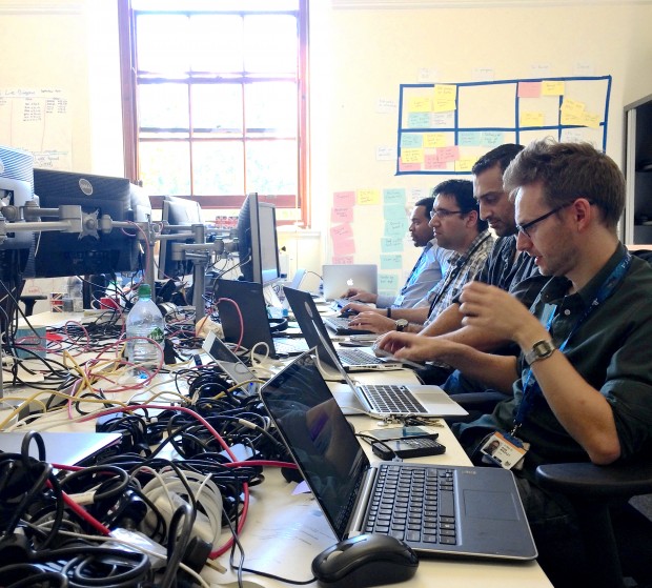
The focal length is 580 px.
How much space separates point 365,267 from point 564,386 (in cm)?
271

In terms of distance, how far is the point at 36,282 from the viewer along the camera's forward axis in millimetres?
3881

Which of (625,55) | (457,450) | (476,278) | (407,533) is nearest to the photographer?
(407,533)

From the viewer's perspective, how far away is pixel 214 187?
427 cm

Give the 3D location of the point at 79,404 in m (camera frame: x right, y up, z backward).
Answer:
(-0.54, -0.24, -1.25)

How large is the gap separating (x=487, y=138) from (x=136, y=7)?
270cm

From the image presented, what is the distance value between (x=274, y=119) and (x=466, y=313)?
3362 millimetres

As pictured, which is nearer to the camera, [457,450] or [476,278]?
[457,450]

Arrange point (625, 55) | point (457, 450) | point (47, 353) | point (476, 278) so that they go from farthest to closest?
point (625, 55) → point (476, 278) → point (47, 353) → point (457, 450)

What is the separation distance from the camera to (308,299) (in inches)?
58.7

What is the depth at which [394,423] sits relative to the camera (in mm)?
1186

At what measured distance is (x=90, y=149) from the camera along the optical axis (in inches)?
155

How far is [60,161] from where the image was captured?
392cm

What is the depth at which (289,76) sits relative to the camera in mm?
4254

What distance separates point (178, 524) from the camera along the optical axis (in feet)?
1.95

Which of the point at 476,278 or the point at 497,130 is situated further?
the point at 497,130

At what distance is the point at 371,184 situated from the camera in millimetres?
3932

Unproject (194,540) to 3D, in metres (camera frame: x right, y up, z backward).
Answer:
(-0.14, -0.27, -0.63)

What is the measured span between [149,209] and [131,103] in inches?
75.2

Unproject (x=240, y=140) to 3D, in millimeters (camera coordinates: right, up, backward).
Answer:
(-628, 1125, -4223)

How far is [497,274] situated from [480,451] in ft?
3.03

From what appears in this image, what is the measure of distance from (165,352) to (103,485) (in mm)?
996

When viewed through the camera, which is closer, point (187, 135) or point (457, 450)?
point (457, 450)
